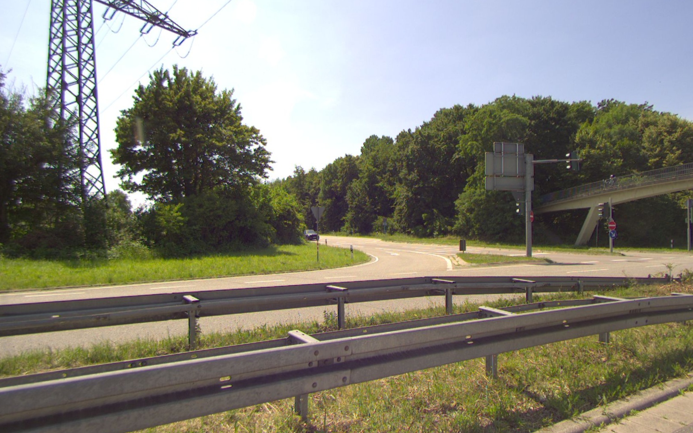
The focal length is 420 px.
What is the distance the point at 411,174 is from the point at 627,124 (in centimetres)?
2895

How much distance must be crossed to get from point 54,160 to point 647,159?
6056 cm

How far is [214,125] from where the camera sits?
2600cm

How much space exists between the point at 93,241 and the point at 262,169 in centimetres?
1121

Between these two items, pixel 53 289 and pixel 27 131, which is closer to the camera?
pixel 53 289

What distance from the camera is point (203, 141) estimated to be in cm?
2464

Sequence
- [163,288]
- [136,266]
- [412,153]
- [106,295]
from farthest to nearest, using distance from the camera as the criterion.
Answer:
1. [412,153]
2. [136,266]
3. [163,288]
4. [106,295]

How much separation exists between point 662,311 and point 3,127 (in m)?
25.3

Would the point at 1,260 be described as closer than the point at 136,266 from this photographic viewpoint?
Yes

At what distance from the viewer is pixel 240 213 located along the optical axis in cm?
2517

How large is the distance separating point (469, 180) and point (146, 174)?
1639 inches

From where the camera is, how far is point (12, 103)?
18.7 meters

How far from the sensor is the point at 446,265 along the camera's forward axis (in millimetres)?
18608

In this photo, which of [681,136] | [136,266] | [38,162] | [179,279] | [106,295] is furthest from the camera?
[681,136]

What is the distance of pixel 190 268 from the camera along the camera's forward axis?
15977 millimetres

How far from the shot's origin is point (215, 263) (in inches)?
721

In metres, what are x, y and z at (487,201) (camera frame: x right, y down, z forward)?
(18.01, -1.83, 55.05)

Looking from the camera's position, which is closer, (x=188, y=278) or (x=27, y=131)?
(x=188, y=278)

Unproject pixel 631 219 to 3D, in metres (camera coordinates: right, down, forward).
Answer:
(32.28, 0.33, 49.45)

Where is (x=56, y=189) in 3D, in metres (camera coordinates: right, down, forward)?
(-14.15, -1.26, 19.81)

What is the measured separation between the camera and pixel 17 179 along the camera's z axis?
19857 mm

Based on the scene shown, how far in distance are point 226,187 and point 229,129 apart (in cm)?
452

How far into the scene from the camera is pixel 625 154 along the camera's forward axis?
181 feet
